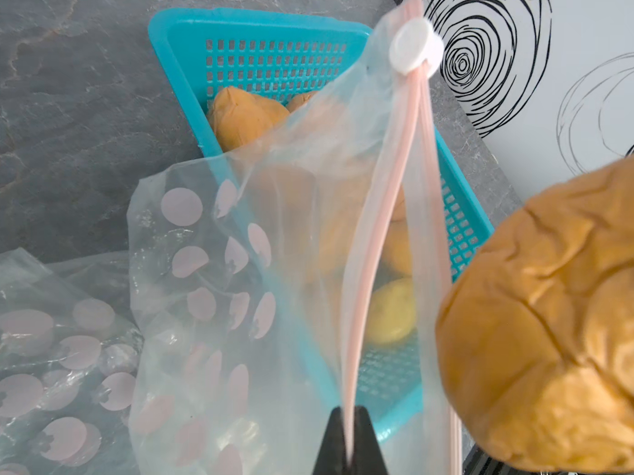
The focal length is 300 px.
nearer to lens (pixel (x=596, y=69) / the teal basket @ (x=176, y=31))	teal basket @ (x=176, y=31)
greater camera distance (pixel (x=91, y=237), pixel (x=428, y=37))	pixel (x=91, y=237)
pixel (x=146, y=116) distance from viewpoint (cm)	33.9
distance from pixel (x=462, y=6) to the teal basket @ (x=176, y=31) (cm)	60.6
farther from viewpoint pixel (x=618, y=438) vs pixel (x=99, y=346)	pixel (x=99, y=346)
